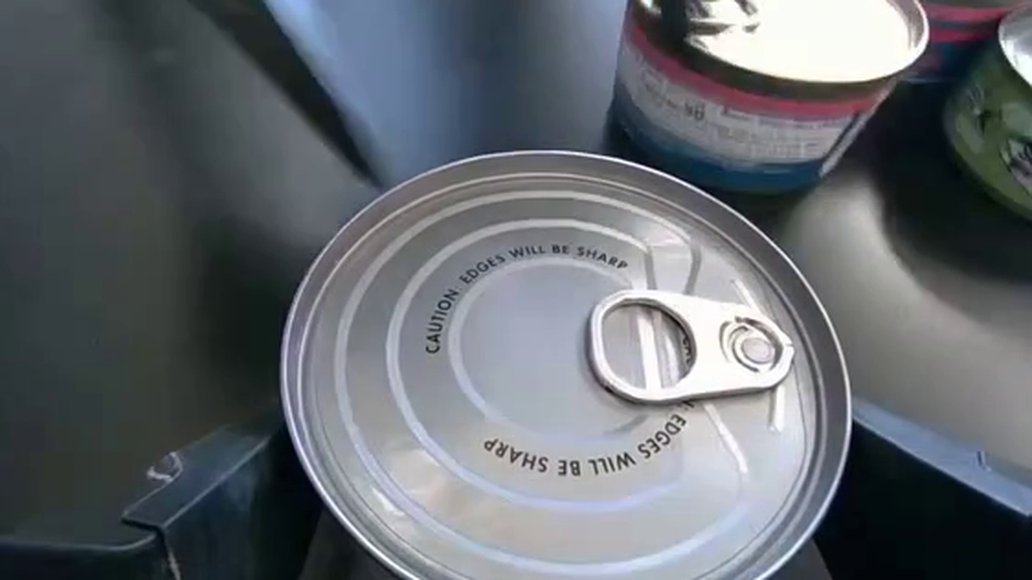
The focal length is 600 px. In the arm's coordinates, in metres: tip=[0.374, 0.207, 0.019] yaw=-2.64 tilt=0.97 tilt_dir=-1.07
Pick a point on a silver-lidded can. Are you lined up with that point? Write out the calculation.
Silver-lidded can: at (566, 395)
Going straight down, the gripper lands at: (568, 414)
Error right in the image ≈ -0.003 m
Error up in the image ≈ -0.007 m (measured parallel to the ground, though from here the point appears above the landing spot)
Image right, in the arm's axes = (cos(yaw), sin(yaw)) = (cos(-2.64), sin(-2.64)) = (-0.877, -0.481)
Image up, in the arm's axes = (-sin(yaw), cos(yaw)) = (0.481, -0.877)
Move = error right × image right + error up × image up = -0.003 × (-0.877, -0.481) + (-0.007) × (0.481, -0.877) = (-0.001, 0.008) m
Goal = tip + move = (0.374, 0.207) + (-0.001, 0.008) = (0.373, 0.215) m
Length of the move = √((-0.001)² + 0.008²) = 0.008 m
Lined up (within 0.02 m)? 0.008 < 0.02, so yes
